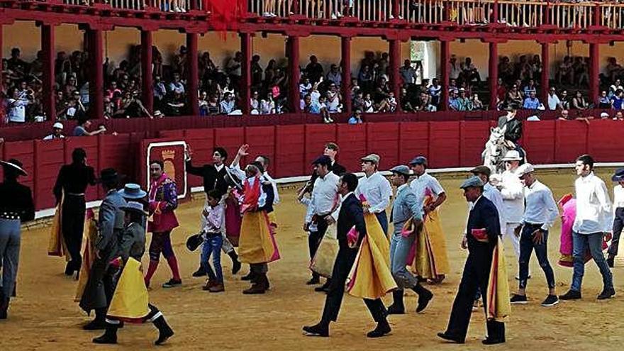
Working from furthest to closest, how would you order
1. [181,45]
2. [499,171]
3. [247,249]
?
[181,45] → [499,171] → [247,249]

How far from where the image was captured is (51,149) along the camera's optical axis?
20.3m

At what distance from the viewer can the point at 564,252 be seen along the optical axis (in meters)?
13.8

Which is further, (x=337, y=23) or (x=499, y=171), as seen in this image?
(x=337, y=23)

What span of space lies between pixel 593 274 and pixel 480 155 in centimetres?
1631

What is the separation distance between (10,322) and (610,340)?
5.46 meters

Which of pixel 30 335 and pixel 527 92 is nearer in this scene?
pixel 30 335

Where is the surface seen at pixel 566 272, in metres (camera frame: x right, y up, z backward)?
(3.02, -1.15, -15.43)

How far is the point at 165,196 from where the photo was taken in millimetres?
13828

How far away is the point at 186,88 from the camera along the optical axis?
91.2ft

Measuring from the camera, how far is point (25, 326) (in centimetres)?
1189

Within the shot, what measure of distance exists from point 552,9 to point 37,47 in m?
14.7

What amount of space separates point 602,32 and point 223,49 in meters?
11.0

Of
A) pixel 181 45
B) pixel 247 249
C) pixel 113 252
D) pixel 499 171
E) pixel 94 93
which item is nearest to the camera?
pixel 113 252

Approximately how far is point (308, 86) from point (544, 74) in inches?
295

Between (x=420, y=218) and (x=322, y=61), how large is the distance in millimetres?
21486

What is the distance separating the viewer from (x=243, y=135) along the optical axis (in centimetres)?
2647

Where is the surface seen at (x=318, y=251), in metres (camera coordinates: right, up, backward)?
(0.06, -0.77, -13.16)

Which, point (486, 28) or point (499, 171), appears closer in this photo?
point (499, 171)

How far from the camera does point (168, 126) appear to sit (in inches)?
1016

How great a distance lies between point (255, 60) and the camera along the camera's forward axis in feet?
101

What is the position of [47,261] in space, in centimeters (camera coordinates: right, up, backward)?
(-328, -106, -1608)

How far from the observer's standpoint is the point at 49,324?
1199cm
